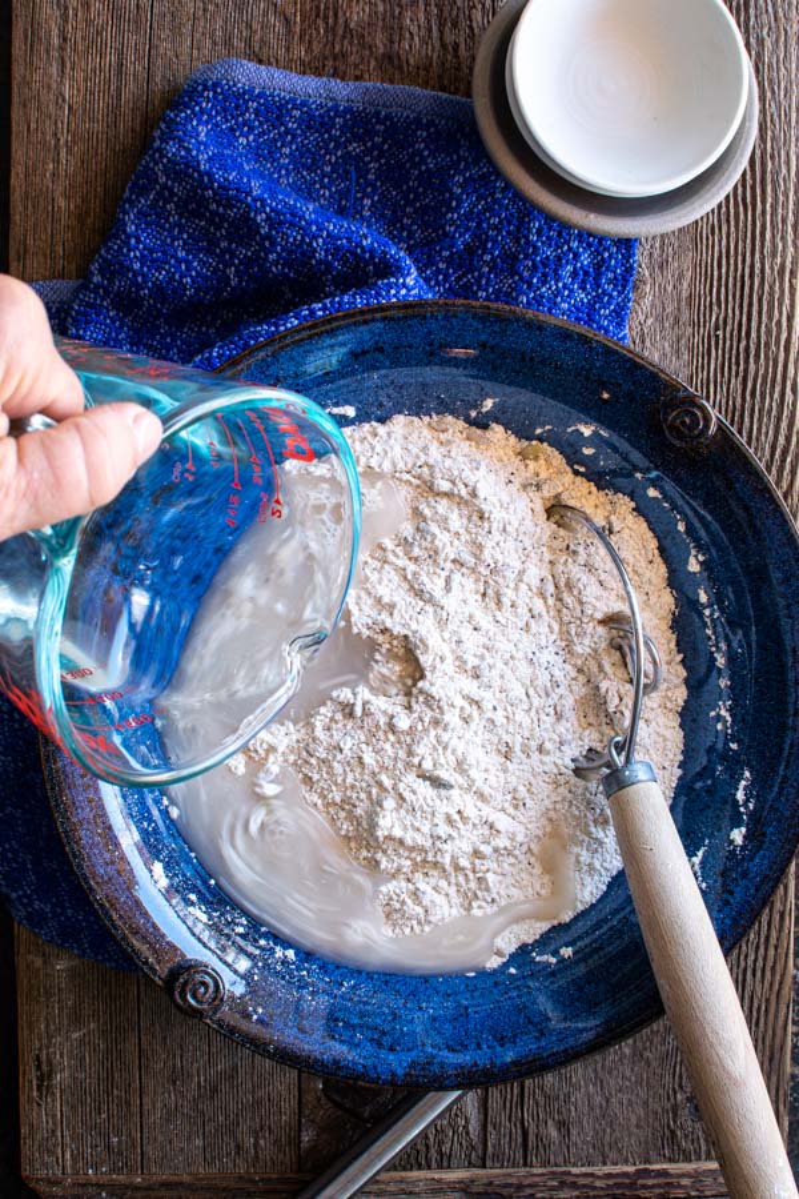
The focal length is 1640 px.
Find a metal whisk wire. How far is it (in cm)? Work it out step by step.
Pixel: (638, 653)
Endpoints: (585, 512), (630, 765)
Span in the image = √((630 - 585)² + (765 - 512)²) = 257 px
Real span ≈ 11.6 cm
Distance from the camera = focal length · real span / span in the image = 1640 · 11.6 / 257 = 74.0 cm
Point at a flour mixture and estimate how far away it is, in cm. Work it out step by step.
Pixel: (448, 717)
Endpoints: (344, 957), (559, 457)
Span in the image = √((559 - 344)² + (957 - 457)²) = 544 px
Real span ≈ 24.8 cm
Distance from the camera = focal length · real span / span in the image = 1640 · 24.8 / 544 = 74.8 cm
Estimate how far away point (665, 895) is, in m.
0.695
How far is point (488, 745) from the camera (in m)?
0.735
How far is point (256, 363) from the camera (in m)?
0.736
